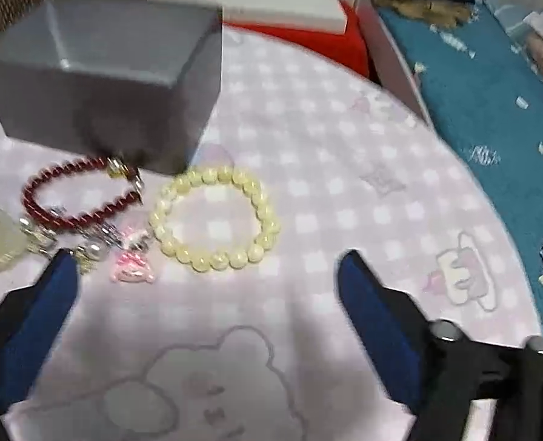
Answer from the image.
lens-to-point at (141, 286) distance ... 17.6 centimeters
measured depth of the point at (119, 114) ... 17.8 centimeters
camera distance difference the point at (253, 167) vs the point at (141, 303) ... 5.5 centimeters
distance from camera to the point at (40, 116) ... 18.7 centimeters
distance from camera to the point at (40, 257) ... 17.3 centimeters
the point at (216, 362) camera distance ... 16.2 centimeters
